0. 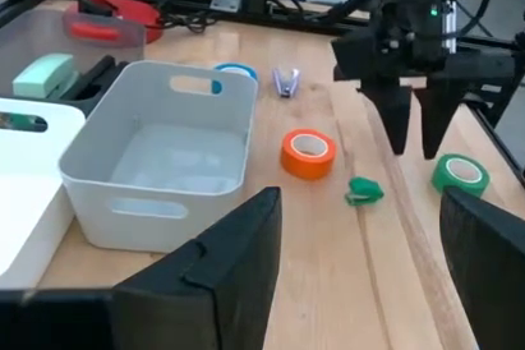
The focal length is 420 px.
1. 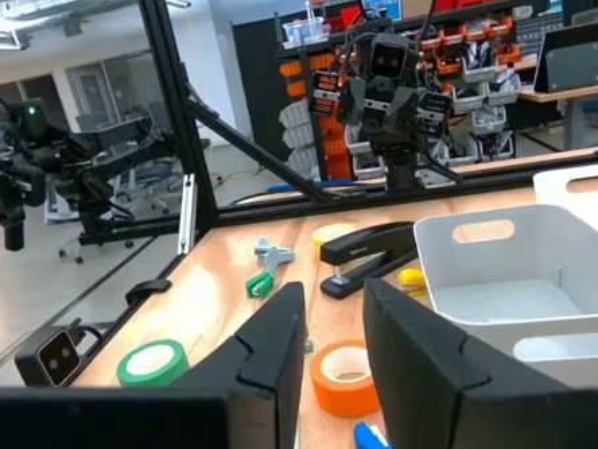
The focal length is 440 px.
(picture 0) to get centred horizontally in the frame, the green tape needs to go left.
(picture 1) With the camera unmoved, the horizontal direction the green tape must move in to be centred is right.
